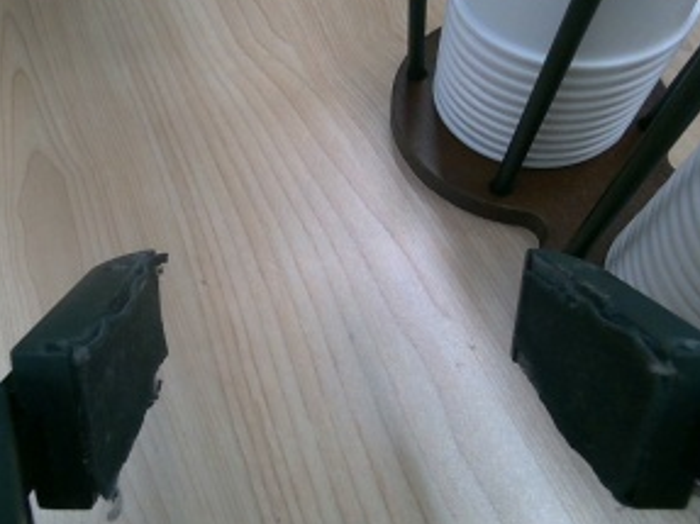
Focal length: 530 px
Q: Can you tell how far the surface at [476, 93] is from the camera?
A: Its depth is about 18.7 cm.
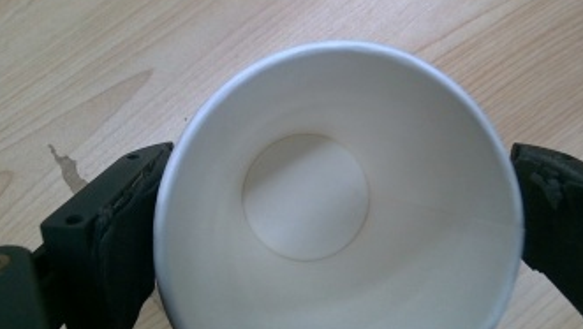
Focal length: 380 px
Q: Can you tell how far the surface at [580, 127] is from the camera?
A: Its depth is about 17.0 cm.
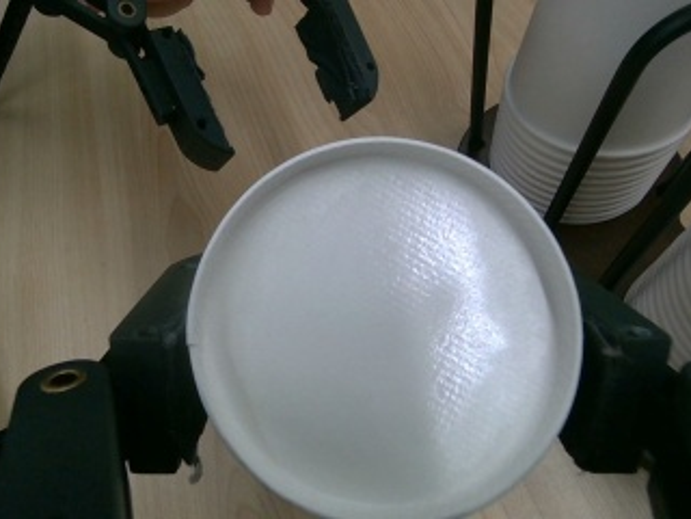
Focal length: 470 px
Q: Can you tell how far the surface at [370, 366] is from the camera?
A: Its depth is about 7.4 cm.
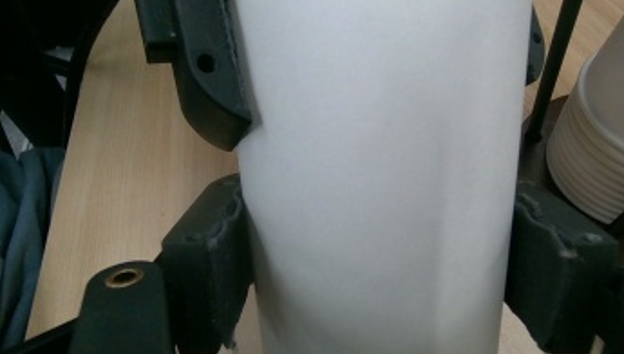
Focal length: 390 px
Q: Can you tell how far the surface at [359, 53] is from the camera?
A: Its depth is about 5.8 cm.
